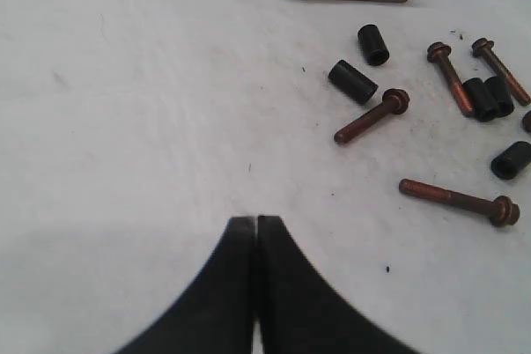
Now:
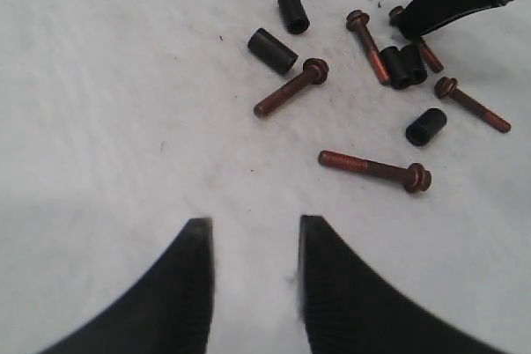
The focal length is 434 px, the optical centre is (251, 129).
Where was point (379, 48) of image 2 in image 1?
[462, 80]
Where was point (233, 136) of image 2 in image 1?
[315, 161]
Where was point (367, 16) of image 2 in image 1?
[449, 48]
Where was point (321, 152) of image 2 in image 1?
[402, 181]
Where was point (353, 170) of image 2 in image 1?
[435, 200]
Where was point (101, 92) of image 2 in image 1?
[198, 117]
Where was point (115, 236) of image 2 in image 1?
[209, 246]
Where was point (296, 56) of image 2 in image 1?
[376, 87]
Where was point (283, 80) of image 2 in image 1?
[363, 109]
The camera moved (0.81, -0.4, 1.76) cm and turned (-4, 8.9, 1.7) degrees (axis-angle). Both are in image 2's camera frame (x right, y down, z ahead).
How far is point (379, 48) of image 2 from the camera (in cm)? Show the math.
Same point in image 1: (462, 80)
Lens distortion: small
With the camera's turn undone = (462, 80) rotated by (4, -8.9, -1.7) degrees = (384, 48)
Parallax in x = 384 - 379 = 5 px, too small to triangulate
Depth ≈ 38.4 cm
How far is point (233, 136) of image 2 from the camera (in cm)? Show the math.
Same point in image 1: (315, 161)
Lens distortion: small
With the camera's turn undone = (315, 161) rotated by (4, -8.9, -1.7) degrees = (247, 130)
Parallax in x = 247 - 233 = 14 px
Pixels from centre = 247 - 251 = -4 px
Depth = (focal length × move right - pixels from centre × move ahead) / parallax = (434 × 0.81 - (-4) × 1.76) / 14 = (351.54 - (-7.04)) / 14 = 358.58 / 14 = 25.6 cm
